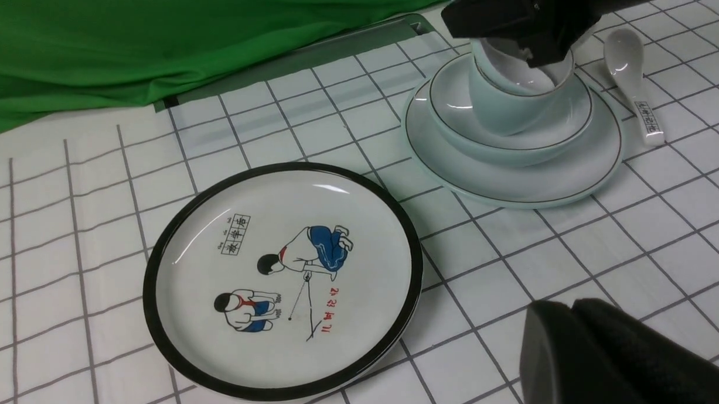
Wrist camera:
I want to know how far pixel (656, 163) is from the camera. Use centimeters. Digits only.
43.8
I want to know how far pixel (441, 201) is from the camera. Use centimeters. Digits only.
42.1
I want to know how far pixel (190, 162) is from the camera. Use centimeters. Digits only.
45.6
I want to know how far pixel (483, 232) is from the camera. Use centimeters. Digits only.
39.9
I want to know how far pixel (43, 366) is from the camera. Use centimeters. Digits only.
34.4
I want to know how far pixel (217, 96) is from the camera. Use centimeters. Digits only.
50.9
